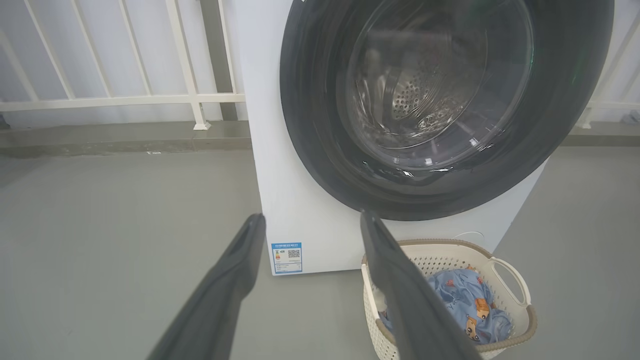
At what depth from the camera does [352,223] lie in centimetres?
52.9

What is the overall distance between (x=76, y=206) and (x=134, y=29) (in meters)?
0.779

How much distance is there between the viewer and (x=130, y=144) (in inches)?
44.99

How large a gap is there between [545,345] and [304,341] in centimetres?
51.7

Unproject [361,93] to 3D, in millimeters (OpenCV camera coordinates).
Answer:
(66, -166, 405)

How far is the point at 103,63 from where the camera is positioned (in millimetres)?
1058

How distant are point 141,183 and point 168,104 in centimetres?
50.6

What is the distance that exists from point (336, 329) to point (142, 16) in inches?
54.68

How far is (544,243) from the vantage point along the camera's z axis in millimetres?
755

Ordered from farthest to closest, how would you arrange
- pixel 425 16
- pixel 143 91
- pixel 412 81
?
1. pixel 143 91
2. pixel 412 81
3. pixel 425 16

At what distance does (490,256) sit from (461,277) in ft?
0.256

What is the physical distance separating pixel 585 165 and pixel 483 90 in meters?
1.317

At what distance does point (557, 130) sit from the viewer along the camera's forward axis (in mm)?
398

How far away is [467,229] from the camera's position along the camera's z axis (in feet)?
1.925

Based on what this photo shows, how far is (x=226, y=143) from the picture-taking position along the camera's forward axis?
1.186 metres

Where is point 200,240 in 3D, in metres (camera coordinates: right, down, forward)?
(-0.359, 0.141, 0.726)

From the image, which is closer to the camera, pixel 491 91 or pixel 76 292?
pixel 491 91

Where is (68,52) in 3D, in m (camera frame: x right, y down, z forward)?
(-1.114, -0.623, 1.004)

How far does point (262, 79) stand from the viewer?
0.351 m

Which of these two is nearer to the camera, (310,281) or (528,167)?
(528,167)

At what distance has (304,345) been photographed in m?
0.501

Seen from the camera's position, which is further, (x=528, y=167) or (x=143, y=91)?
(x=143, y=91)

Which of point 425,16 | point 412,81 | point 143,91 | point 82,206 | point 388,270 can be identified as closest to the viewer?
point 388,270
